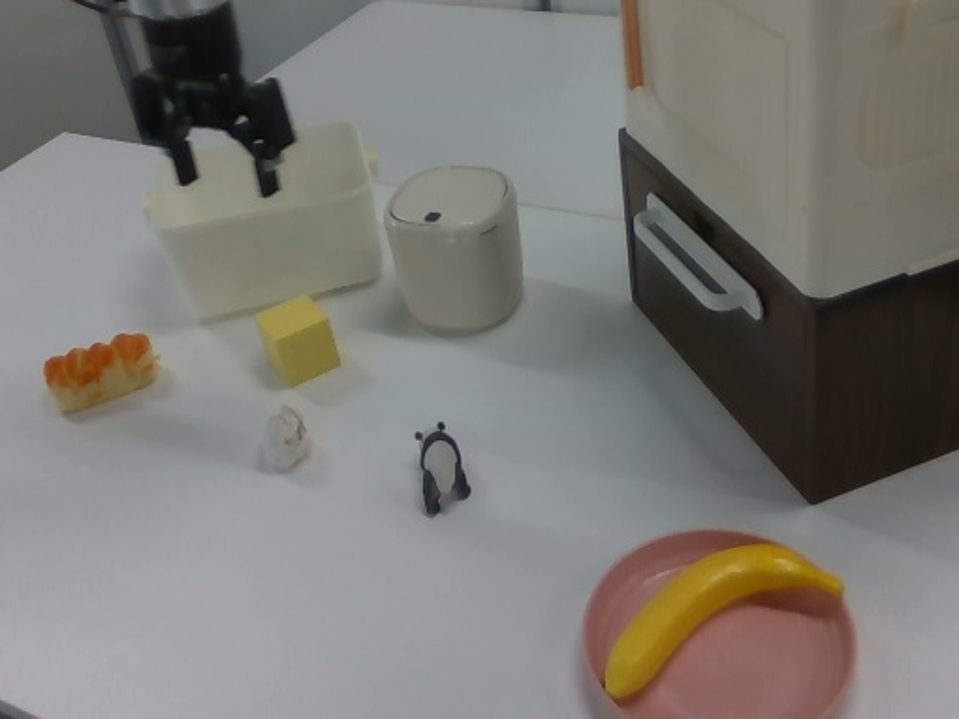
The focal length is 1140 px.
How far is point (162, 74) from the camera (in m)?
0.933
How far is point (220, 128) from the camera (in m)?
0.971
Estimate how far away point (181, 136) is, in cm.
101.7
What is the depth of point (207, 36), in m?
0.918
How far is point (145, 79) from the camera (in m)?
0.989
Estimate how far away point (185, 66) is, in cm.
92.2
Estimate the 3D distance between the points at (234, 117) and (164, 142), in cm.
8.5
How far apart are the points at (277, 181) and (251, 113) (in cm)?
6.2
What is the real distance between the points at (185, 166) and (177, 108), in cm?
7.2
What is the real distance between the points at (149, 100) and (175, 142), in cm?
4.2
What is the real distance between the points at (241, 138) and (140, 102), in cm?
11.0
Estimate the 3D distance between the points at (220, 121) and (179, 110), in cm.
4.2
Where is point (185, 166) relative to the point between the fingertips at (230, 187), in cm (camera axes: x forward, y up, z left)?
0.8, 1.9, 4.2
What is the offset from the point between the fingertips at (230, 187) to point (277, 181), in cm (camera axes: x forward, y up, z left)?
-2.8, 0.3, -4.7
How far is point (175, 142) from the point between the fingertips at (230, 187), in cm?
6.2
